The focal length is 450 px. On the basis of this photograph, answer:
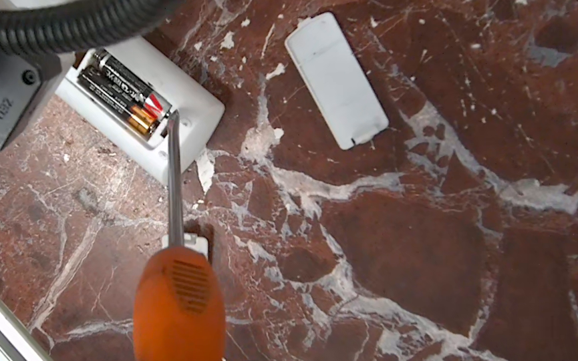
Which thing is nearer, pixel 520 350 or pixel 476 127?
pixel 476 127

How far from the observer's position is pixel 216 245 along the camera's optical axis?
248 mm

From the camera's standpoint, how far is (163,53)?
0.735 ft

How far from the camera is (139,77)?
8.15 inches

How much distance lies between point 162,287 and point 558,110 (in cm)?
20.8

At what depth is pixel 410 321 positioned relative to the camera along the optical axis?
261mm

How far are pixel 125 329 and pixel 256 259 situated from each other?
0.089 metres

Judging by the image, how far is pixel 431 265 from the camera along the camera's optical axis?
0.254 meters

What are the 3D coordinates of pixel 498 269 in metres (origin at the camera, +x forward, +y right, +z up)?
(0.256, 0.097, -0.040)

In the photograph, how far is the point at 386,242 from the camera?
25.1 centimetres

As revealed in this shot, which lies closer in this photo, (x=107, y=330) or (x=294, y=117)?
(x=294, y=117)

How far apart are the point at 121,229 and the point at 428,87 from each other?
0.172m

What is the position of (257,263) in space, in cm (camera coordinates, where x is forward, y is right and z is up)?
(25.1, -1.9, -4.2)

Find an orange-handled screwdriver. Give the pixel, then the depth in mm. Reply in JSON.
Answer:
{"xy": [180, 317], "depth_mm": 97}

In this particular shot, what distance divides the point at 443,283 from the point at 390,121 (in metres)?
0.082

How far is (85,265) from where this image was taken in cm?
24.8

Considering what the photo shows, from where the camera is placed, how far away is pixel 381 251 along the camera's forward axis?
9.91 inches

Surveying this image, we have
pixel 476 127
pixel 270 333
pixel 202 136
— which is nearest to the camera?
pixel 202 136
